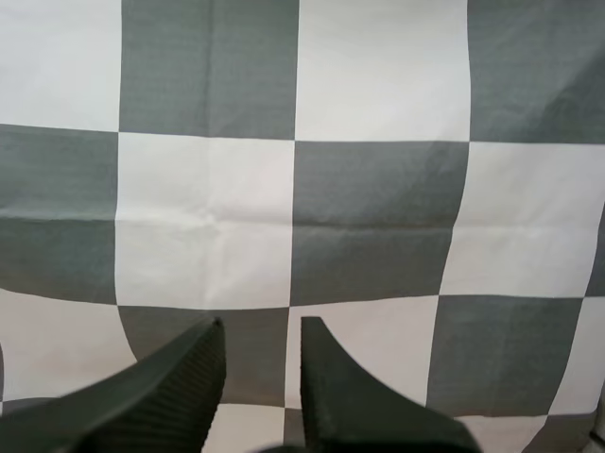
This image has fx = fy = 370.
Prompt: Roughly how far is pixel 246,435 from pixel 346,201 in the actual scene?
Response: 31.3 centimeters.

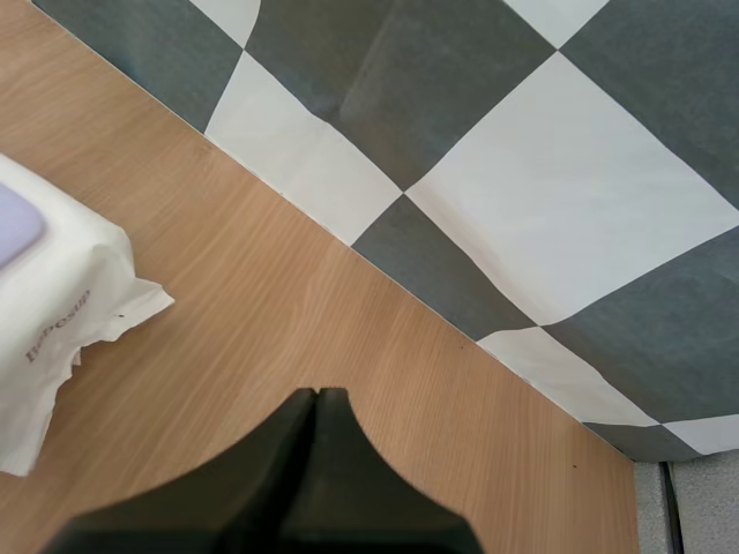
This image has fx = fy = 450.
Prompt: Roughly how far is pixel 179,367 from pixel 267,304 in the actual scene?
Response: 8.0 centimeters.

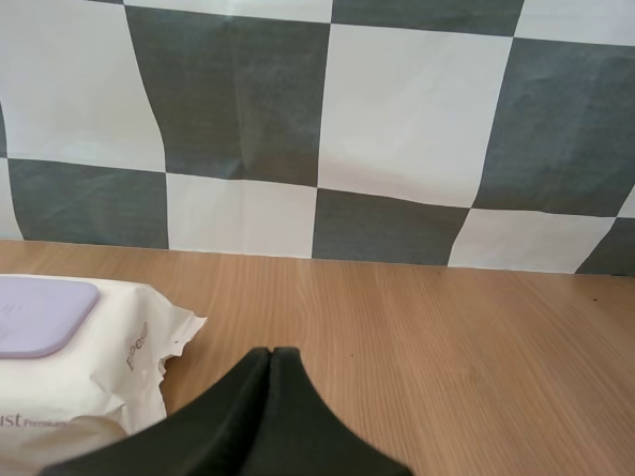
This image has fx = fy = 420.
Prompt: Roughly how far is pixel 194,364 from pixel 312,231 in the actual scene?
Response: 19.5 centimeters.

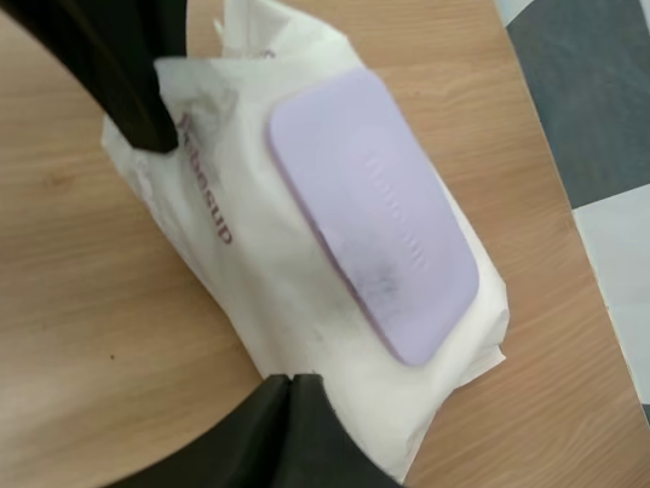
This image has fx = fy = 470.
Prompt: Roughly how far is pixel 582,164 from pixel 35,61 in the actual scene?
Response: 34.3 centimeters.

